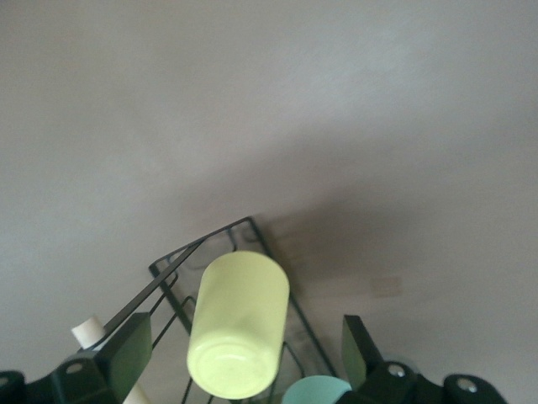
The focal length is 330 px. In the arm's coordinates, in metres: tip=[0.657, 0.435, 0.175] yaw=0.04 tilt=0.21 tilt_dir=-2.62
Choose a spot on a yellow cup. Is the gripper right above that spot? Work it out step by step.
Yellow cup: at (241, 305)
Where the gripper would land: (267, 279)
Offset right in the picture ≈ -0.011 m
Offset up in the picture ≈ -0.006 m
Picture right, in the arm's axes = (cos(yaw), sin(yaw)) = (cos(0.04), sin(0.04)) = (0.999, 0.040)
Picture up, in the arm's axes = (-sin(yaw), cos(yaw)) = (-0.040, 0.999)
Move = offset right × picture right + offset up × picture up = -0.011 × (0.999, 0.040) + (-0.006) × (-0.040, 0.999) = (-0.011, -0.006) m
New position = tip + move = (0.657, 0.435) + (-0.011, -0.006) = (0.646, 0.429) m
Length of the move = √((-0.011)² + (-0.006)²) = 0.013 m
Lined up (within 0.02 m)? 0.013 < 0.02, so yes
